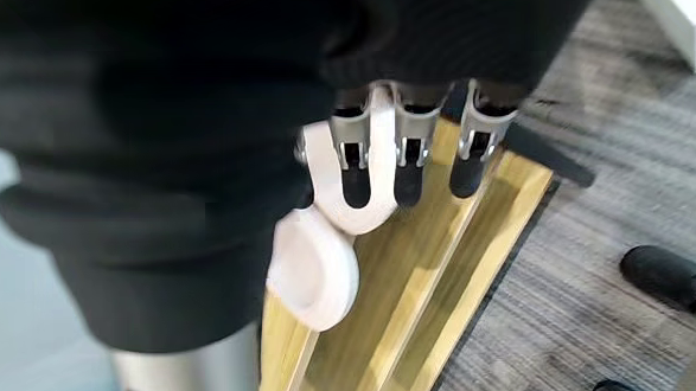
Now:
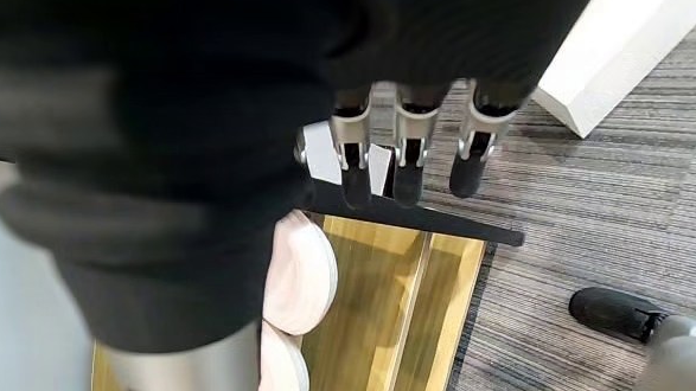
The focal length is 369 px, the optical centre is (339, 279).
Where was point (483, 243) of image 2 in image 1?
[550, 176]
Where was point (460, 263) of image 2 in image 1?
[517, 197]
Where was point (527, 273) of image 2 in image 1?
[585, 219]
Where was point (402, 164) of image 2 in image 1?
on the gripper
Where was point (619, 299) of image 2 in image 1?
[680, 262]
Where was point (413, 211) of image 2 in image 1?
hidden
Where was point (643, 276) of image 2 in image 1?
out of view
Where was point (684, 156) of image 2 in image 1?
out of view
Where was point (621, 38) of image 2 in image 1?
out of view
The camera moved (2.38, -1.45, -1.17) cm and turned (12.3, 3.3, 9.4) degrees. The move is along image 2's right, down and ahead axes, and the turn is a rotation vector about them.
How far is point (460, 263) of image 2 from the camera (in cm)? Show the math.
Same point in image 1: (517, 197)
Lens distortion: small
Corrected for the turn = (517, 197) rotated by (-12.3, -3.3, -9.4) degrees = (478, 254)
Shift in x = 478 - 460 = 18 px
Pixels from centre = 478 - 339 = 139 px
Depth = (focal length * move right - pixels from centre * move ahead) / shift = (369 * 2.38 - 139 * (-1.17)) / 18 = (878.22 - (-162.63)) / 18 = 1040.85 / 18 = 57.8 cm
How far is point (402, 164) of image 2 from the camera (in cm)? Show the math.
Same point in image 1: it moves with the camera, so can't triangulate
Depth by eye ≈ 15.9 cm
